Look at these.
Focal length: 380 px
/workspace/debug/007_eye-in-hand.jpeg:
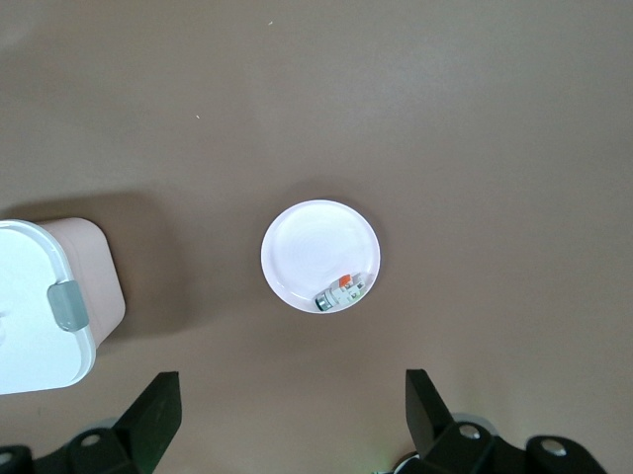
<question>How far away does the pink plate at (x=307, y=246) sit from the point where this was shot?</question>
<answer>60.2cm.</answer>
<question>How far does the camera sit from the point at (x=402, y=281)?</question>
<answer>61.4cm.</answer>
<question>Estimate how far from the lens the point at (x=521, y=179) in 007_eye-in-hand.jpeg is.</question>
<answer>56.2cm.</answer>
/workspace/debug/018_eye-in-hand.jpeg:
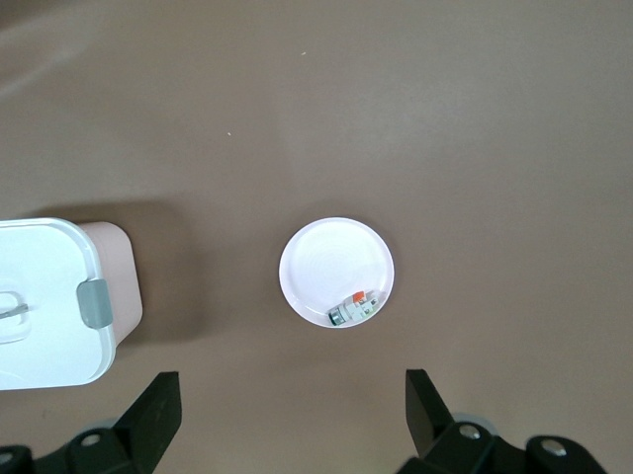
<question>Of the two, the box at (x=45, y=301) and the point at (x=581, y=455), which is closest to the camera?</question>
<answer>The point at (x=581, y=455).</answer>
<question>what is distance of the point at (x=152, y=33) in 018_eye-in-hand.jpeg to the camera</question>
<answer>58.8cm.</answer>
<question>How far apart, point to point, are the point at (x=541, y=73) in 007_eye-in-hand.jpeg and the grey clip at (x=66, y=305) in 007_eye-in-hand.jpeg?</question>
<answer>70.5cm.</answer>
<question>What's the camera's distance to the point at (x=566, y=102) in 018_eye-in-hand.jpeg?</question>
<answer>56.4cm.</answer>
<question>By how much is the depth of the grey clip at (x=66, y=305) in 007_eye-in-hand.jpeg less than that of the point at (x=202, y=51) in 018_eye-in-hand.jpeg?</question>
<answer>10.2cm.</answer>
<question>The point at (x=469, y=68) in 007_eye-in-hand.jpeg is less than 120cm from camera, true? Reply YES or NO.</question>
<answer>YES.</answer>
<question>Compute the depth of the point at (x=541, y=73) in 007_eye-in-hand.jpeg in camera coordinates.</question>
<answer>52.3cm.</answer>
